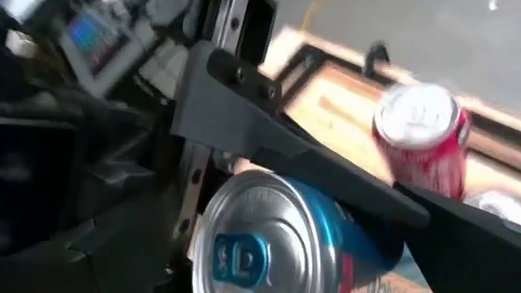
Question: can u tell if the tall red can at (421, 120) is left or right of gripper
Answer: right

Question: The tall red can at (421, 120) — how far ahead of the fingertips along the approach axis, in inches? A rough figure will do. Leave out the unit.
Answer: 4

